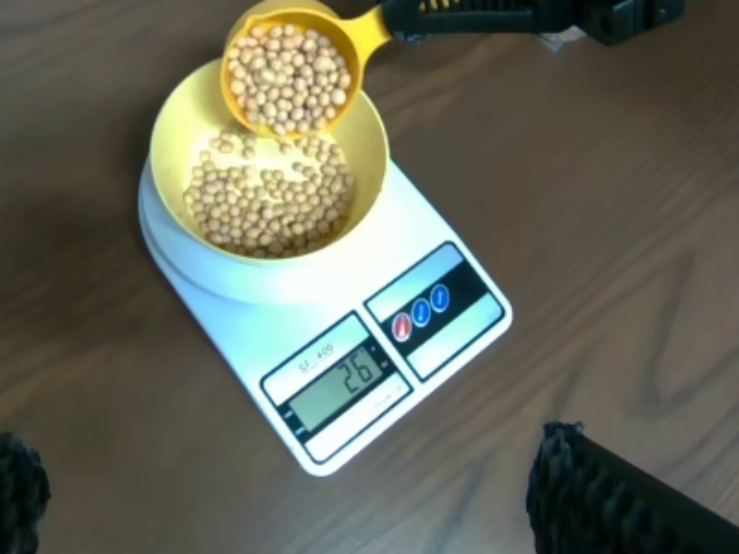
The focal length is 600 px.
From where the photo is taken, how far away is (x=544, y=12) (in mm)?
262

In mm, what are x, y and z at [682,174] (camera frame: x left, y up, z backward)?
(-212, 71, -438)

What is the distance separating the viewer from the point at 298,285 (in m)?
0.318

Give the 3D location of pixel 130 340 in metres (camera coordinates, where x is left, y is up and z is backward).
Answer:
(0.139, -0.037, -0.334)

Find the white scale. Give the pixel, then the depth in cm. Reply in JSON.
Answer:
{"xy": [346, 340], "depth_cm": 33.7}

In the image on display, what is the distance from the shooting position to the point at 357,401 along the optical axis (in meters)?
0.332

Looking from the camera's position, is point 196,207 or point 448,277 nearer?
point 196,207

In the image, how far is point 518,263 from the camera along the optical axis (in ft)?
1.291

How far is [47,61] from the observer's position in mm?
380

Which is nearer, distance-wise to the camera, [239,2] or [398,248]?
[398,248]

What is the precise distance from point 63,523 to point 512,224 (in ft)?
1.039

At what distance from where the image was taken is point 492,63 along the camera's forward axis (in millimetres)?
441

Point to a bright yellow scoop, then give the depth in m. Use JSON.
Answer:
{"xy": [290, 69], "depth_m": 0.278}

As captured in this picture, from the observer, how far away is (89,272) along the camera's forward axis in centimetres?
34.2

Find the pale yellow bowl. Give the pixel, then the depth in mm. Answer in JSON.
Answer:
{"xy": [180, 137], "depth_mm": 308}

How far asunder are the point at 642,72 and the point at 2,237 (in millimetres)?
456

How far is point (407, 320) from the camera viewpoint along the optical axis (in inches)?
13.81

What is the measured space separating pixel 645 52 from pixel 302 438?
0.379 meters

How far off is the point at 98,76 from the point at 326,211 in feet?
0.655

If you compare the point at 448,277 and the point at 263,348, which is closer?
the point at 263,348
